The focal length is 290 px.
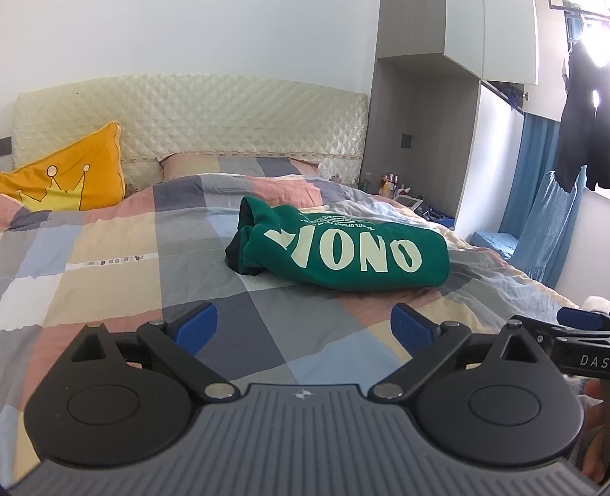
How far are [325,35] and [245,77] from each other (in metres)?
0.516

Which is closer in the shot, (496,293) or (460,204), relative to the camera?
(496,293)

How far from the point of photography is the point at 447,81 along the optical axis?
1.311m

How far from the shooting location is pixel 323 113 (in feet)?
4.297

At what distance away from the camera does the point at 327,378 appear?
358 millimetres

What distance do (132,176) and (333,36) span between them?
1.207 metres

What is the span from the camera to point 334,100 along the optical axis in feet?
4.314

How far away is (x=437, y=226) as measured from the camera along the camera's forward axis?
3.207 ft

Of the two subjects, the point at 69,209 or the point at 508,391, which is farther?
the point at 69,209

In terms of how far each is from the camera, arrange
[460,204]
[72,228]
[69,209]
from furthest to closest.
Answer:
[460,204] → [69,209] → [72,228]

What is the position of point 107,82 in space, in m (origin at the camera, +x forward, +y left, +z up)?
(0.844, 0.824, 0.657)

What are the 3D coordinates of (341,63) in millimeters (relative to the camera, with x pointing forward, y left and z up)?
(1318, -195, 940)

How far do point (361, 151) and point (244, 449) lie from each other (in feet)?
5.115

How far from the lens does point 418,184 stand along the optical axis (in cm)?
166.2

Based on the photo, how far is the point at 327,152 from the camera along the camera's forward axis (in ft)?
4.526

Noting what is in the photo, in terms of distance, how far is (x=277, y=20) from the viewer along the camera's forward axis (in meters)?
1.093

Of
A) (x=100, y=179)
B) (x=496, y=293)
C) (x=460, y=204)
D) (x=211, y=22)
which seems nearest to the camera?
(x=496, y=293)

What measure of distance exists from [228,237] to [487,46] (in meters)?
1.568

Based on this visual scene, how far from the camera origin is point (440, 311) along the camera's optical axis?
0.527 m

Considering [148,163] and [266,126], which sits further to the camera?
[266,126]

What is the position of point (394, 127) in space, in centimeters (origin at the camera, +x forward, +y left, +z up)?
(154.6, -52.8, 66.3)

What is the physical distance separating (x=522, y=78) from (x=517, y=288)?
42.31 inches

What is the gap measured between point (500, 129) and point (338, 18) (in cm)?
116.2
